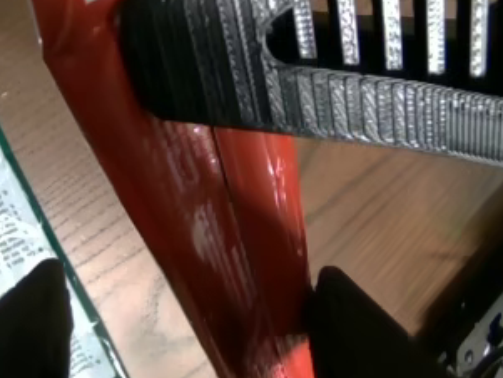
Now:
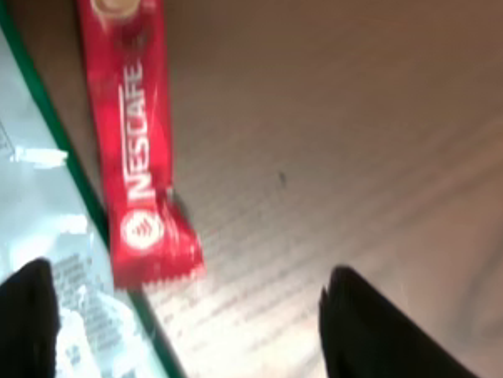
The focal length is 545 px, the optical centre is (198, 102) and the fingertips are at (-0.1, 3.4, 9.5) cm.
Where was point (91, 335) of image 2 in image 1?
[6, 253]
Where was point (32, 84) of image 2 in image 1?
out of view
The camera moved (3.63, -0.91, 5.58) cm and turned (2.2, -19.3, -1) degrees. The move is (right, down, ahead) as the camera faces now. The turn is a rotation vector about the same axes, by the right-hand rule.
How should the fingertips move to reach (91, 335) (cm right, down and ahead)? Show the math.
In image 1: (6, 253)
Lens distortion: small
Without the rotation = (6, 253) rotated by (-2.2, 19.3, 1) degrees = (193, 265)
Parallax in x = 193 − 91 = 102 px
Pixels from centre = 193 − 198 = -5 px
Depth = (focal length × move right − pixels from centre × move ahead) / parallax = (545 × 3.63 − (-5) × 5.58) / 102 = (1978.35 − (-27.9)) / 102 = 2006.25 / 102 = 19.7 cm
Right of the camera = (x − centre x) × depth / focal length = (91 − 198) × 19.7 / 545 = -3.9 cm
Down from the camera = (y − centre y) × depth / focal length = (335 − 102) × 19.7 / 545 = 8.4 cm
Offset = (right, down, depth) − fingertips = (-3.9, 8.4, 19.7) − (-0.1, 3.4, 9.5) = (-3.8, 5.0, 10.2) cm
Between the fingers? no
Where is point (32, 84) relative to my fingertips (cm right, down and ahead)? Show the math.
In image 1: out of view, so can't triangulate
Depth by eye ≈ 18.9 cm
Right of the camera = (x − centre x) × depth / focal length = (32 − 198) × 18.9 / 545 = -5.8 cm
Down from the camera = (y − centre y) × depth / focal length = (84 − 102) × 18.9 / 545 = -0.6 cm
Offset = (right, down, depth) − fingertips = (-5.8, -0.6, 18.9) − (-0.1, 3.4, 9.5) = (-5.7, -4.0, 9.4) cm
Between the fingers? no
